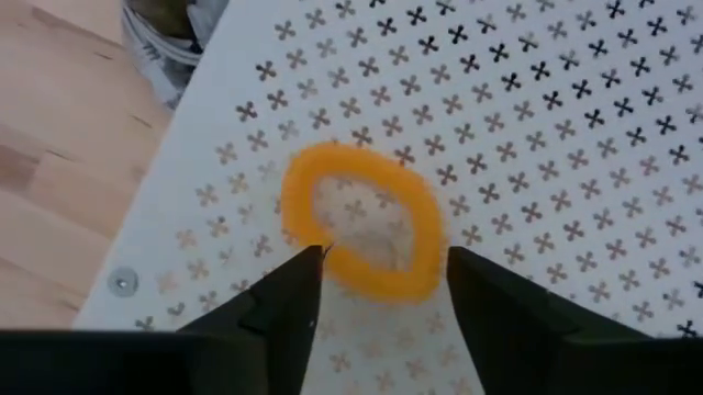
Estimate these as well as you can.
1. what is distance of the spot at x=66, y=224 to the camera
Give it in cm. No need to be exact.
Approximately 25 cm.
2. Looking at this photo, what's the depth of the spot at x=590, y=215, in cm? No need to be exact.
Approximately 11 cm.
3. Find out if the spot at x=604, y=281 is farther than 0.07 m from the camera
Yes.
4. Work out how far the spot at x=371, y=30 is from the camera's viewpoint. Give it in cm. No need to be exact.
Approximately 12 cm.
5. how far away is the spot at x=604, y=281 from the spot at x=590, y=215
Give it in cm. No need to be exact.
Approximately 2 cm.
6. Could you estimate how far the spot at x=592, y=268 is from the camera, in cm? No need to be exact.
Approximately 11 cm.
